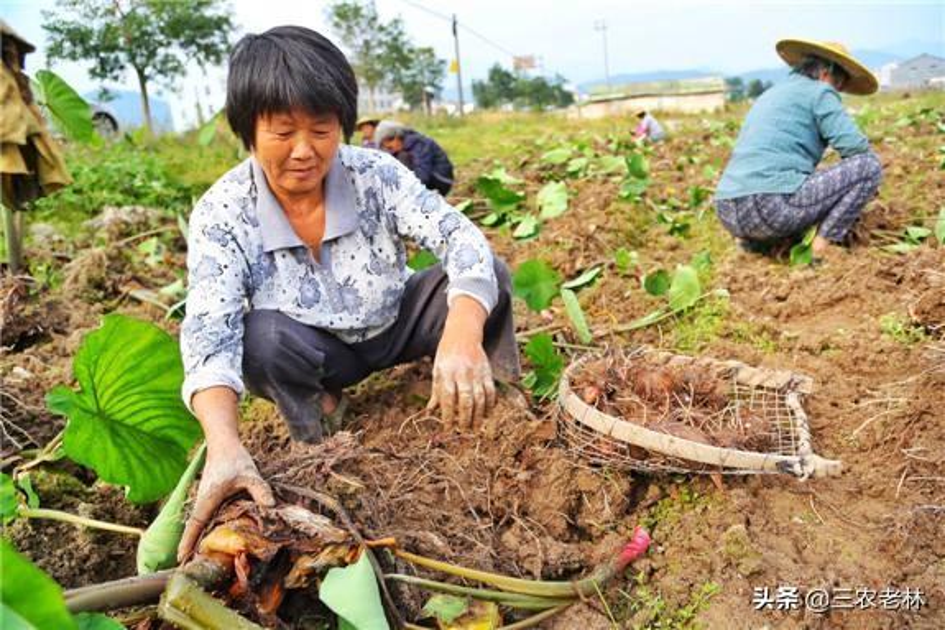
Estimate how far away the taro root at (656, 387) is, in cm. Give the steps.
Endpoints: (632, 387), (682, 387)
True span ≈ 12.9 cm
Span in pixels = 682 − 632 = 50 px
Focal length ≈ 740 px
Distance = focal length × true span / span in pixels = 740 × 12.9 / 50 = 190.9 cm
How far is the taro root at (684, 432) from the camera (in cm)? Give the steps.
Endpoints: (650, 425), (712, 441)
True span ≈ 15.1 cm
Span in pixels = √((712 − 650)² + (441 − 425)²) = 64 px
Distance = focal length × true span / span in pixels = 740 × 15.1 / 64 = 174.6 cm
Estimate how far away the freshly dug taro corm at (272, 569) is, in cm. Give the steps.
Endpoints: (213, 519), (316, 590)
True span ≈ 22.2 cm
Span in pixels = √((316 − 213)² + (590 − 519)²) = 125 px
Distance = focal length × true span / span in pixels = 740 × 22.2 / 125 = 131.4 cm
